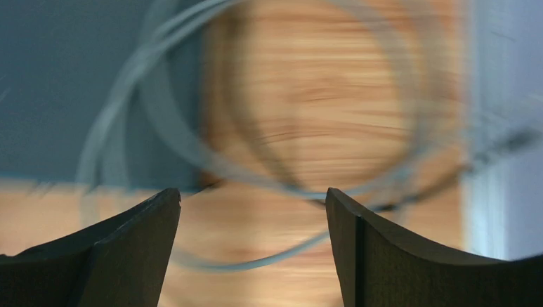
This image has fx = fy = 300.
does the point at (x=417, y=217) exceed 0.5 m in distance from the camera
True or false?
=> False.
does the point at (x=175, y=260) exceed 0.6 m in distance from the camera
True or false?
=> False.
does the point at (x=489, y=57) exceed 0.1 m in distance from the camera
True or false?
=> True.
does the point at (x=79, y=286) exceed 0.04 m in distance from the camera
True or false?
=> True.
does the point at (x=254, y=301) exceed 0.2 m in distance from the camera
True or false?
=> True.
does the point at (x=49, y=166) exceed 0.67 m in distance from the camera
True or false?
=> False.
